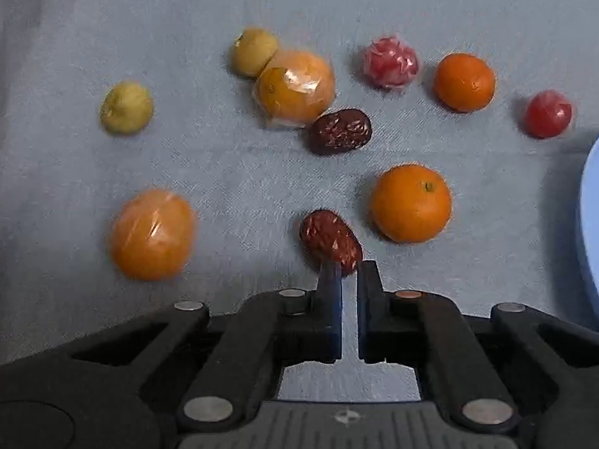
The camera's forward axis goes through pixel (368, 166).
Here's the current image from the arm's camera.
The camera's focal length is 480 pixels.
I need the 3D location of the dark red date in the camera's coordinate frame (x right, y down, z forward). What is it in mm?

(-9, 36, 208)

